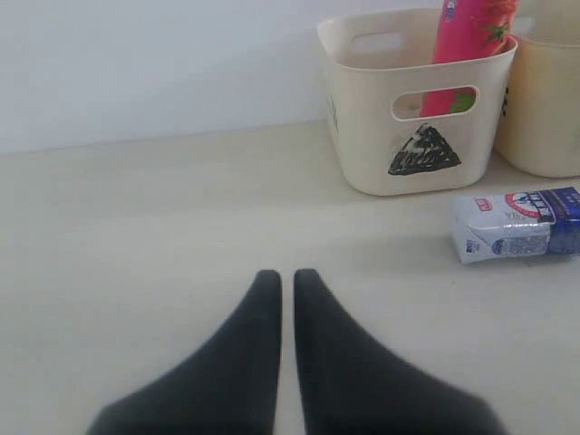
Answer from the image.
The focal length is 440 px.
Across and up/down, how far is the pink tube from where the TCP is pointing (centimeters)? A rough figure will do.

right: 16 centimeters and up: 6 centimeters

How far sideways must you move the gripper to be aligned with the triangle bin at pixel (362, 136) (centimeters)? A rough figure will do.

right: 7 centimeters

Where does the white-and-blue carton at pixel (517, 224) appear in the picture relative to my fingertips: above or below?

above

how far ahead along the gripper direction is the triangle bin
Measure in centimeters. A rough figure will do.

34 centimeters

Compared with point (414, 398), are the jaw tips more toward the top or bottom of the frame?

top

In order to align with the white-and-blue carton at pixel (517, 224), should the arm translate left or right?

right

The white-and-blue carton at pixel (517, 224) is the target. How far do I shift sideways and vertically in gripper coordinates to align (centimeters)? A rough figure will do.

right: 18 centimeters and down: 7 centimeters

